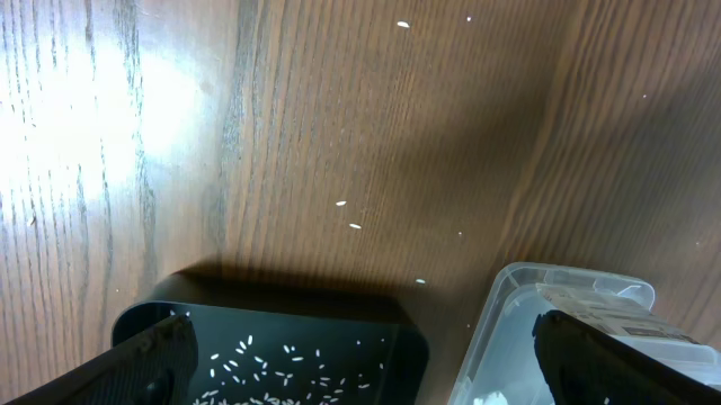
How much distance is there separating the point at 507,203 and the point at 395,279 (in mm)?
96

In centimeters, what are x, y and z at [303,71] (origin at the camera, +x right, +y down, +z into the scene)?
(-3.4, -7.6, 21.0)

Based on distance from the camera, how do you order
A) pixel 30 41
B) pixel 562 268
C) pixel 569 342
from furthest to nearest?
pixel 562 268 > pixel 30 41 > pixel 569 342

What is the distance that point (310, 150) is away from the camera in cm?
22.6

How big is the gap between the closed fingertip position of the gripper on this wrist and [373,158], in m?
0.151

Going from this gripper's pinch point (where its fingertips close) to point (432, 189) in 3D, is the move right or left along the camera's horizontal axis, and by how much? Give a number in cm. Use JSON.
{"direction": "right", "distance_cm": 4.7}

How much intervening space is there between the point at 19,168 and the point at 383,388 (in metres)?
0.285

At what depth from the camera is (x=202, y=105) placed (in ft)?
0.685

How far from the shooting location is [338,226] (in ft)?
0.802

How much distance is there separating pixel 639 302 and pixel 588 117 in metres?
0.171

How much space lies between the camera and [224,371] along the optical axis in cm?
26.7

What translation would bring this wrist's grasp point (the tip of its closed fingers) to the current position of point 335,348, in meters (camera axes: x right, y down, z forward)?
(-0.020, 0.075, 0.178)

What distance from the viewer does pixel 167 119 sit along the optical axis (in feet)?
0.684

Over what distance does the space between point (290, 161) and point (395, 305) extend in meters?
0.127

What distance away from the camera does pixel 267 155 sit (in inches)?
8.78

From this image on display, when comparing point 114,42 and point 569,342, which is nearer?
point 569,342

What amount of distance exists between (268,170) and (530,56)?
6.97 inches

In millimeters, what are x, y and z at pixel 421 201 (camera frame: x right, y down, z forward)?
(40, -1, 247)

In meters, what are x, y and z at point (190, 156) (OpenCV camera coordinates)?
(-0.102, -0.028, 0.217)

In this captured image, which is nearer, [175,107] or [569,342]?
[569,342]

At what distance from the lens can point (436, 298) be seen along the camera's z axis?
0.275 m

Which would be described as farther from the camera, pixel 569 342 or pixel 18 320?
pixel 18 320

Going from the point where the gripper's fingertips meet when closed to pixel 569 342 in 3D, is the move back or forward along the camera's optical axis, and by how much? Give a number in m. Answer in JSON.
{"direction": "back", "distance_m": 0.017}

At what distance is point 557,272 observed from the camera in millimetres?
278

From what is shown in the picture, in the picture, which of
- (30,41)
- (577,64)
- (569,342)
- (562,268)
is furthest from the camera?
(562,268)

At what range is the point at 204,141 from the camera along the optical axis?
0.215 m

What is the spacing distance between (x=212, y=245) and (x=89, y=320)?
99 millimetres
